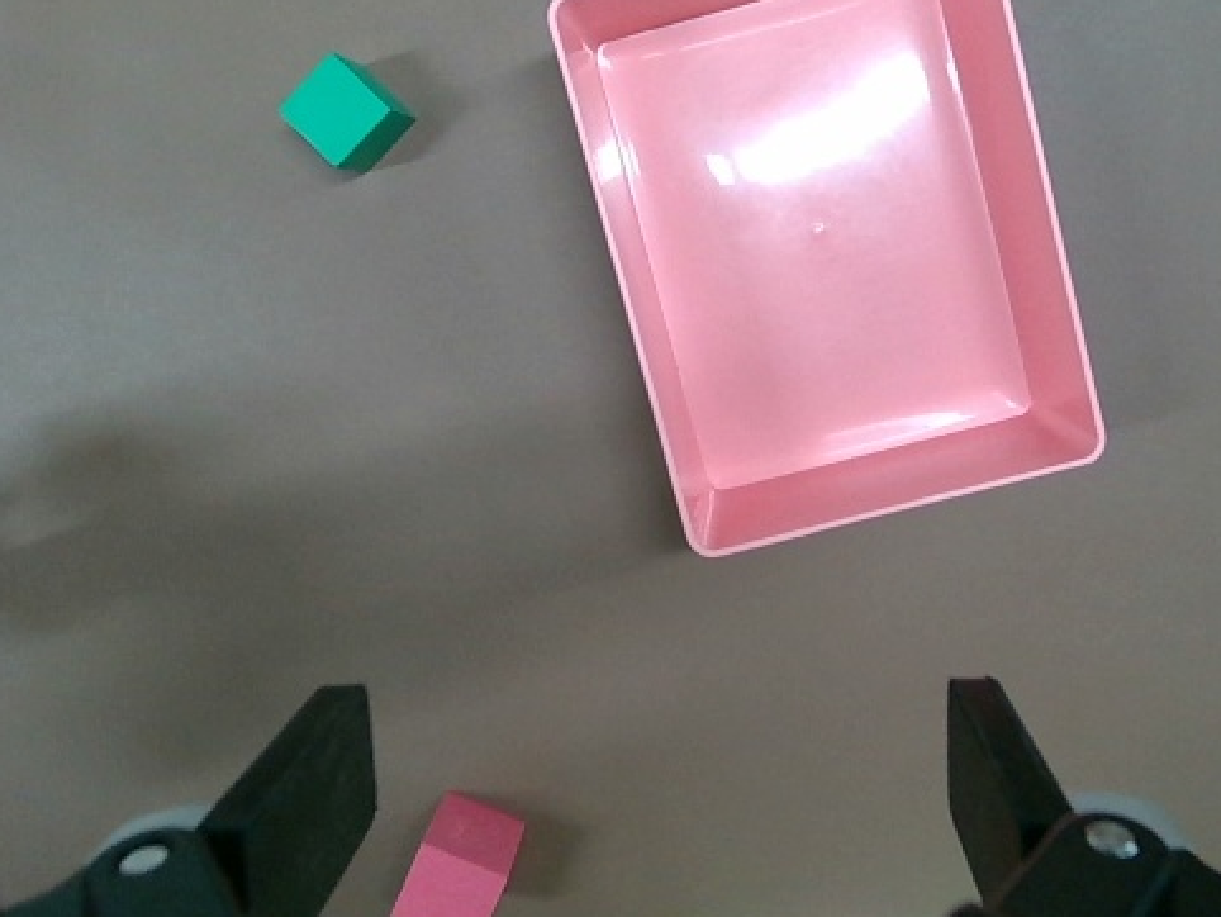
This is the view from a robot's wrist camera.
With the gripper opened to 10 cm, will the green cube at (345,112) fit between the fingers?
Yes.
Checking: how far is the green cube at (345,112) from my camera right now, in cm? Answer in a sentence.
Relative to the camera, the green cube at (345,112) sits at a depth of 57.7 cm.
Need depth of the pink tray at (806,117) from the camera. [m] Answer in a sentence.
Measured from the camera, the pink tray at (806,117) is 0.623 m away.
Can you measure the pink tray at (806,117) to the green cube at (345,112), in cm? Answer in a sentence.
The real-world distance between the pink tray at (806,117) and the green cube at (345,112) is approximately 28.0 cm.
